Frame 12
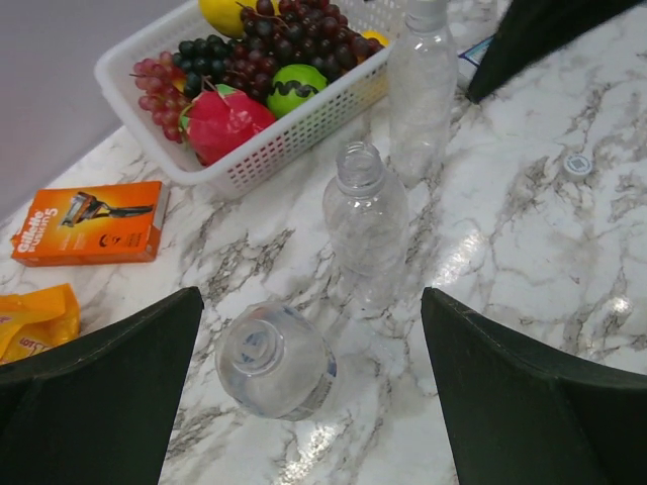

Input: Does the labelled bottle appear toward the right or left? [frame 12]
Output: right
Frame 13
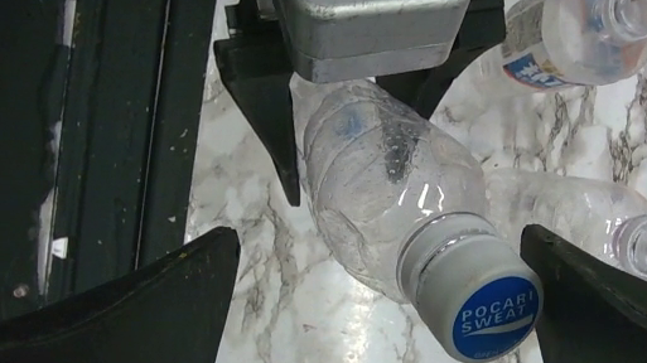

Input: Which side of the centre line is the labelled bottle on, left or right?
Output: right
